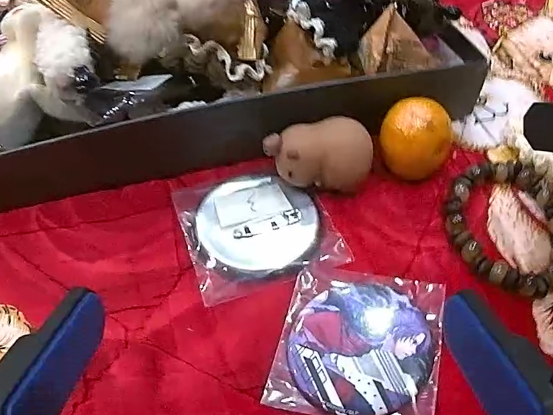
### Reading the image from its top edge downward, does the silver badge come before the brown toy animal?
no

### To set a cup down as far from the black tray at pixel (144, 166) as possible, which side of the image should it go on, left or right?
right

